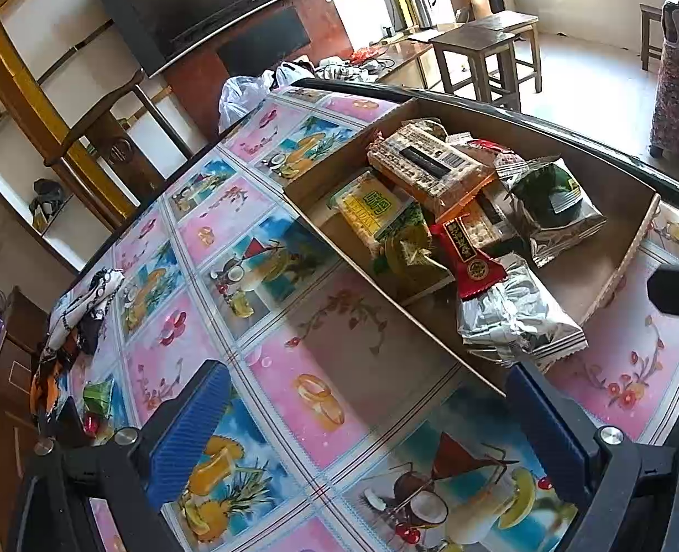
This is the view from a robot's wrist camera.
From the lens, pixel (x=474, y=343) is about 7 inches away.
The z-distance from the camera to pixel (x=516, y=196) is 8 inches.
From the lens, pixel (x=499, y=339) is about 7 inches away.
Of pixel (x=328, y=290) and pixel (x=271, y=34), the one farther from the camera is pixel (x=271, y=34).
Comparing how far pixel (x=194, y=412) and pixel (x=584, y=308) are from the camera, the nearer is pixel (x=194, y=412).
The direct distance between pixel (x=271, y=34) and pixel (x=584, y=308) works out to 74 inches.
